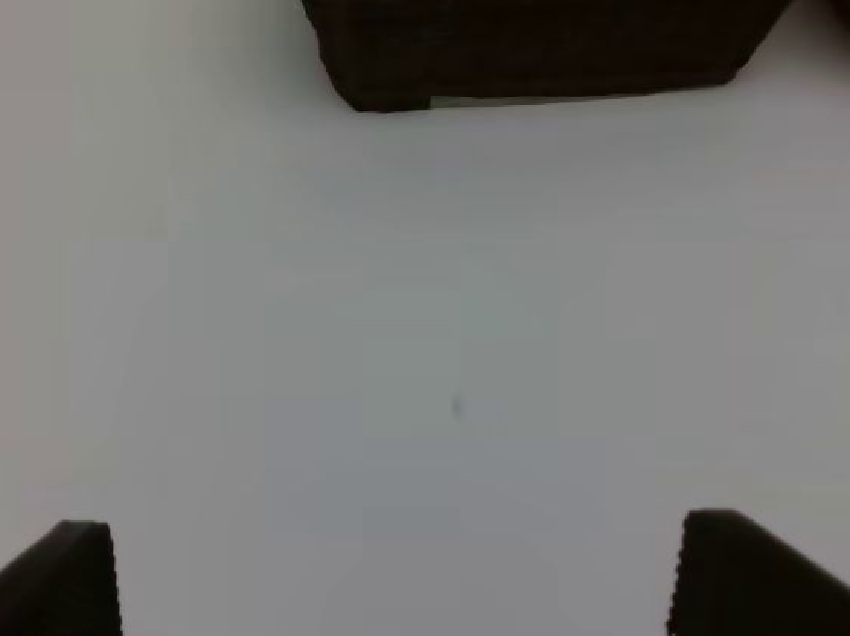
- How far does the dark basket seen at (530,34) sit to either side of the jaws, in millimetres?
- Best guess: 82 mm right.
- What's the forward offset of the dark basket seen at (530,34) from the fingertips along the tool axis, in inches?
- It's 15.8 in.
